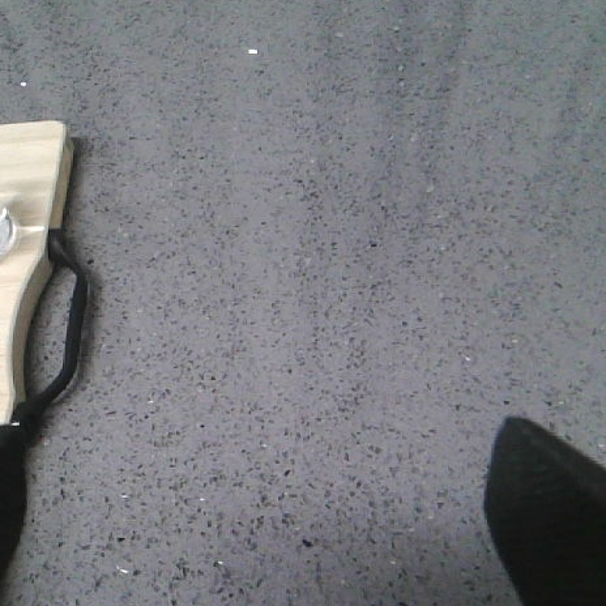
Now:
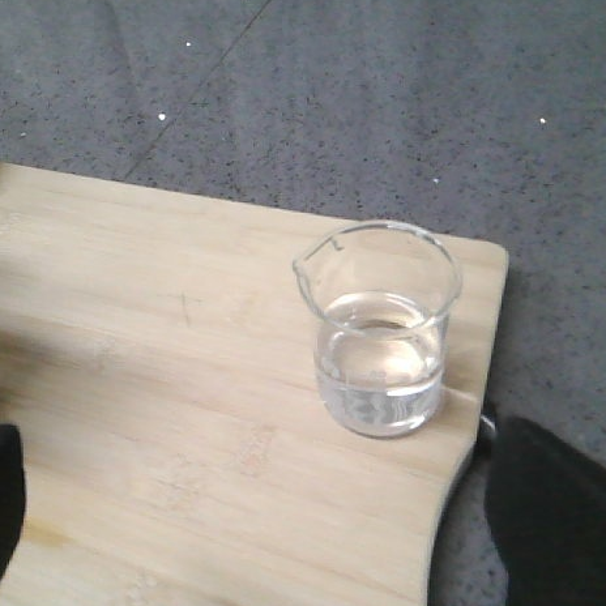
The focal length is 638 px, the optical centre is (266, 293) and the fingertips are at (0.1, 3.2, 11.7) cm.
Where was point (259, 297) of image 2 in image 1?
out of view
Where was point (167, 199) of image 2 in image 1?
out of view
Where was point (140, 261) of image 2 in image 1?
out of view
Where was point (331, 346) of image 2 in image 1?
out of view
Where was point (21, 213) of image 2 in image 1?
out of view
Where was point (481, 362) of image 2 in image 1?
[45, 204]
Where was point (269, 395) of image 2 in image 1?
out of view
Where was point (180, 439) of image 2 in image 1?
out of view
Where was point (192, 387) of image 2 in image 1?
out of view
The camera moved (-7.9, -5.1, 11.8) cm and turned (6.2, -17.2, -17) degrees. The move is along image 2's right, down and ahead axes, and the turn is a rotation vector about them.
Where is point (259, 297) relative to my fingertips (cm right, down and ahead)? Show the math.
In image 1: out of view, so can't triangulate
Estimated depth ≈ 27.5 cm
Right of the camera = (x - centre x) × depth / focal length = (259 - 266) × 27.5 / 638 = -0.3 cm
Down from the camera = (y - centre y) × depth / focal length = (297 - 293) × 27.5 / 638 = 0.2 cm
From the fingertips = (right, down, depth) - fingertips = (-0.3, 0.2, 27.5) - (0.1, 3.2, 11.7) = (-0.4, -3.0, 15.8) cm
If I closed now, would that point be between the fingertips? no
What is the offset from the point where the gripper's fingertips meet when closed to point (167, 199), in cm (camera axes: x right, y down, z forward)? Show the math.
In image 1: out of view, so can't triangulate
Estimated depth ≈ 32.9 cm
Right of the camera = (x - centre x) × depth / focal length = (167 - 266) × 32.9 / 638 = -5.1 cm
Down from the camera = (y - centre y) × depth / focal length = (199 - 293) × 32.9 / 638 = -4.8 cm
From the fingertips = (right, down, depth) - fingertips = (-5.1, -4.8, 32.9) - (0.1, 3.2, 11.7) = (-5.2, -8.0, 21.2) cm
If I closed now, would that point be between the fingertips? no
